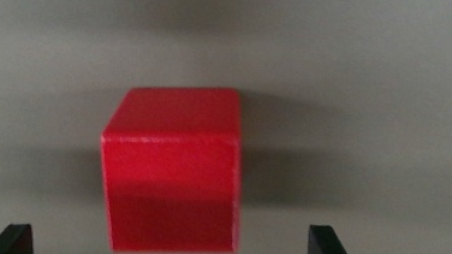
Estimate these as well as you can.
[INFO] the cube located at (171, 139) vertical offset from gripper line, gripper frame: Up 0.03 m
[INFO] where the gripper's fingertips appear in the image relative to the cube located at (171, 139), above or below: Below
